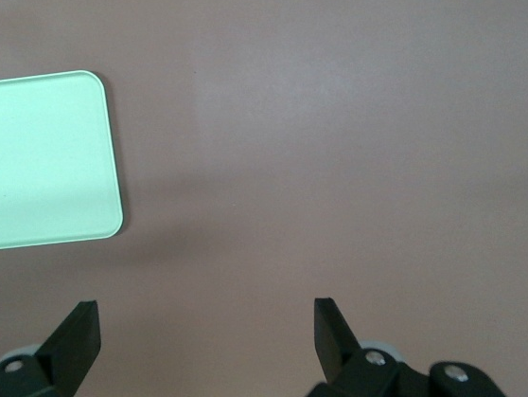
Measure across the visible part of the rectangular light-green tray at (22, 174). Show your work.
Physical size ≈ 26.8 cm
Edge pixels: (8, 80), (25, 246)
Apparent size = √((25 − 8)² + (246 − 80)²) = 167 px
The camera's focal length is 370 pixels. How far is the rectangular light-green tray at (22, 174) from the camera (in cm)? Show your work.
Distance = focal length × physical size ÷ apparent size = 370 × 26.8 ÷ 167 = 59.4 cm
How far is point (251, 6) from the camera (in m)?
0.549
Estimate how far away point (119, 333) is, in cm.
61.9
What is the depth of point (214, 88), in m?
0.566
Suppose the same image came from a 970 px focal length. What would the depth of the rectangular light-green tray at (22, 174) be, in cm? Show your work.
Distance = focal length × physical size ÷ apparent size = 970 × 26.8 ÷ 167 = 155.7 cm
